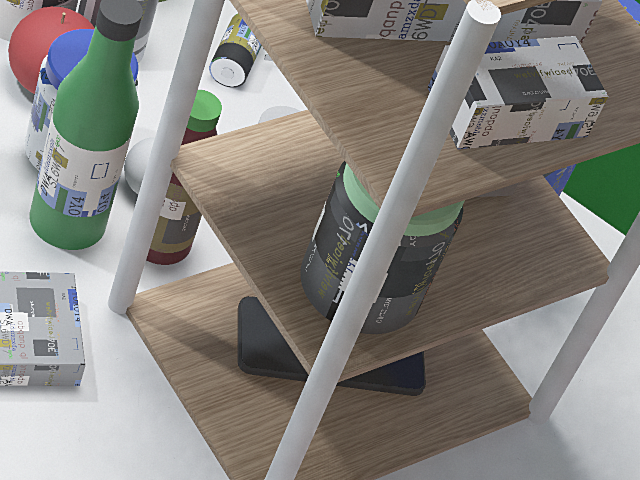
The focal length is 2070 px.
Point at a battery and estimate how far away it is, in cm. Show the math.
Pixel: (235, 54)
Edge pixels: (220, 44), (254, 60)
Size in pixels = sqrt((254 - 220)**2 + (60 - 44)**2) = 38 px
Real size ~ 3.2 cm
Depth = focal length * real size / size in pixels = 2070 * 3.2 / 38 = 174.3 cm
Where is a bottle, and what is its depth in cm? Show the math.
Pixel: (89, 134)
Edge pixels: (52, 113), (132, 132)
Size in pixels = sqrt((132 - 52)**2 + (132 - 113)**2) = 82 px
Real size ~ 5.9 cm
Depth = focal length * real size / size in pixels = 2070 * 5.9 / 82 = 148.9 cm
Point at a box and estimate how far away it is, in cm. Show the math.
Pixel: (528, 94)
Edge pixels: (521, 40), (531, 141)
Size in pixels = sqrt((531 - 521)**2 + (141 - 40)**2) = 101 px
Real size ~ 6.3 cm
Depth = focal length * real size / size in pixels = 2070 * 6.3 / 101 = 129.1 cm
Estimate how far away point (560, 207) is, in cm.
149.0
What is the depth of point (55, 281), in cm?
152.3
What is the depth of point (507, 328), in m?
1.642
